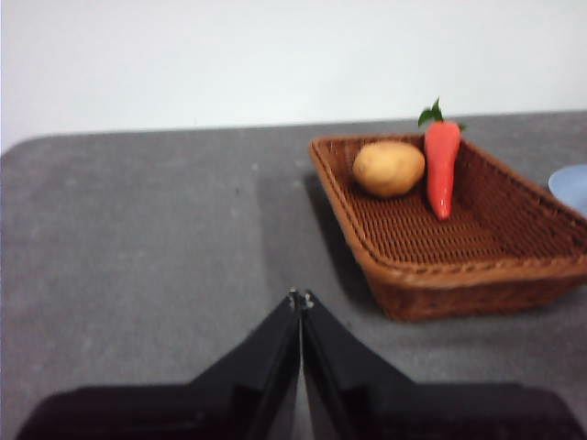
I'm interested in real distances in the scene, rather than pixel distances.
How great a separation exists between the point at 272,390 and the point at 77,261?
356 millimetres

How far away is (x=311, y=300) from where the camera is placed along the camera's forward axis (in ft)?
0.404

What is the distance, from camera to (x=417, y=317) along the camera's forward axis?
1.027 ft

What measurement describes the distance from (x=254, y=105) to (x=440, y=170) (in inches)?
15.75

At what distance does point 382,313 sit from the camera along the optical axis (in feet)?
1.072

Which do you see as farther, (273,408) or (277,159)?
(277,159)

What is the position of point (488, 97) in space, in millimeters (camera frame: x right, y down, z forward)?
(371, -244, 828)

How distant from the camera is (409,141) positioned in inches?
20.48

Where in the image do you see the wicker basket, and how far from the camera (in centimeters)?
[477, 276], 26.7 centimeters

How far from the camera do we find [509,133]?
741 mm

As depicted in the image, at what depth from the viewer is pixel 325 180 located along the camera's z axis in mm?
402

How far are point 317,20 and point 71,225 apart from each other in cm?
50.3

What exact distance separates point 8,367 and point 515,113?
2.999ft

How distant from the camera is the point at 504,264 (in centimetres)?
27.5

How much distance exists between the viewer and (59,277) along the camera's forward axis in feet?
1.187

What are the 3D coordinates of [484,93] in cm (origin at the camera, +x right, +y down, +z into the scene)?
(36.1, -24.9, 82.1)

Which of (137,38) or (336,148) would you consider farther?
(137,38)
